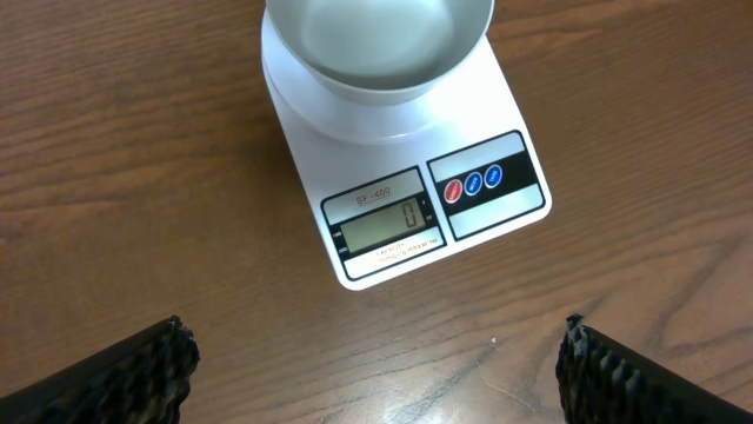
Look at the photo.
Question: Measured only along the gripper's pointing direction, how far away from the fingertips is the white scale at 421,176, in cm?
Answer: Around 16.1 cm forward.

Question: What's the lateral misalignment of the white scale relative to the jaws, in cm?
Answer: My estimate is 2.8 cm to the right.

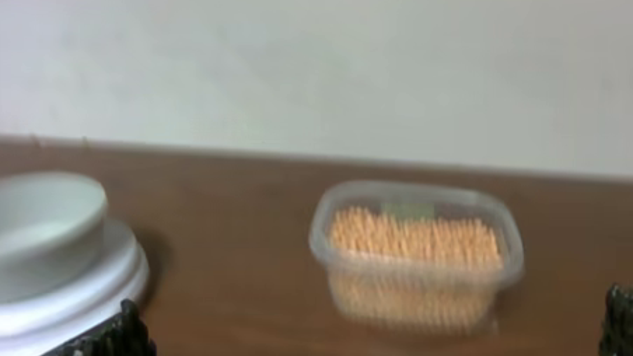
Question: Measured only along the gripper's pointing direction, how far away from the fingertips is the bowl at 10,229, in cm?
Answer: Around 23.7 cm forward.

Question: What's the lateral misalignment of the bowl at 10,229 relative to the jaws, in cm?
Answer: My estimate is 28.4 cm to the left.

